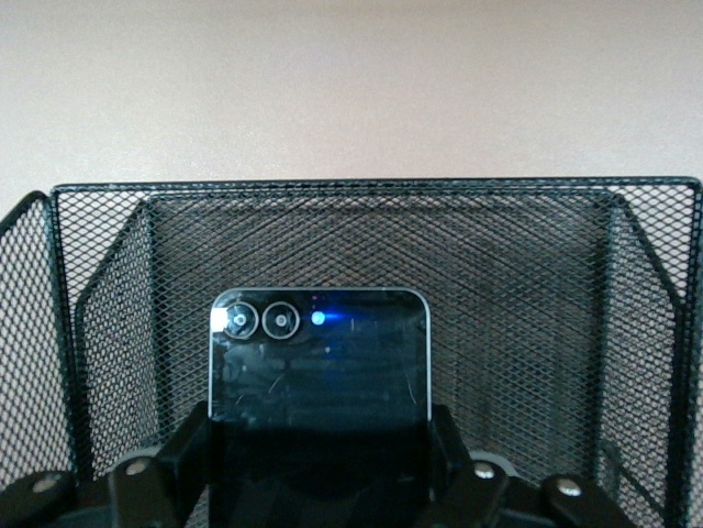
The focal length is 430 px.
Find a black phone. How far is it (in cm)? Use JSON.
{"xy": [321, 400], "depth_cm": 14.1}
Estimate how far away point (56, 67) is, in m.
0.226
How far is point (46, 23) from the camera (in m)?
0.224
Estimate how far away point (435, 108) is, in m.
0.217
